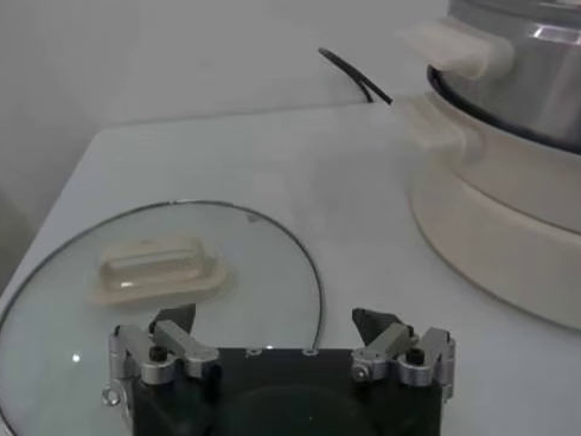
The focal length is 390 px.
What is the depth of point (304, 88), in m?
0.624
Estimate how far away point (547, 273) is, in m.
0.284
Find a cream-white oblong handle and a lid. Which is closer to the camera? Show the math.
Cream-white oblong handle: at (459, 49), depth ≈ 24.5 cm
Lid: at (259, 311), depth ≈ 33.3 cm
Comparison: 24.5 < 33.3
Answer: cream-white oblong handle
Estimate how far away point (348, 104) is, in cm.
64.3
